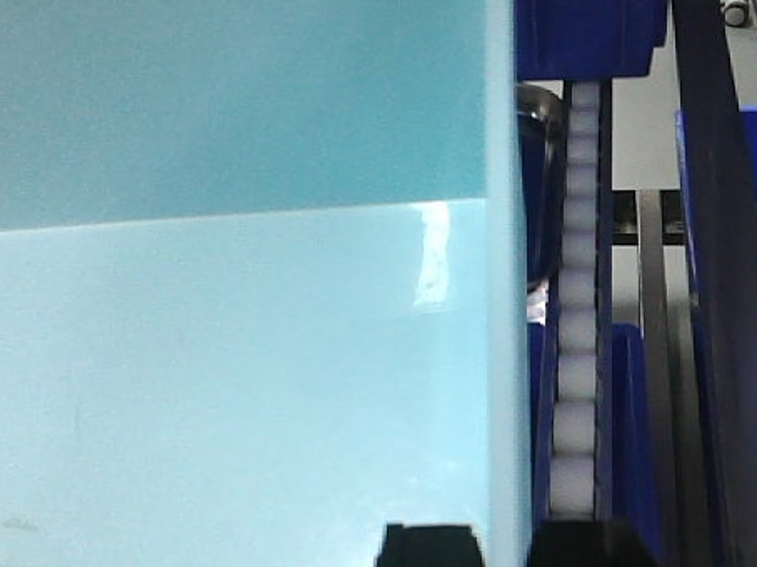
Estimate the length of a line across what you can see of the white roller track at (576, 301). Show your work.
True size ≈ 2.6 cm
Endpoints: (556, 301), (597, 302)
Size in the image = sqrt((597 - 556)^2 + (302 - 301)^2) = 41 px
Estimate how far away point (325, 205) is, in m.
0.229
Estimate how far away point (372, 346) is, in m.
0.221
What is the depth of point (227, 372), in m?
0.216
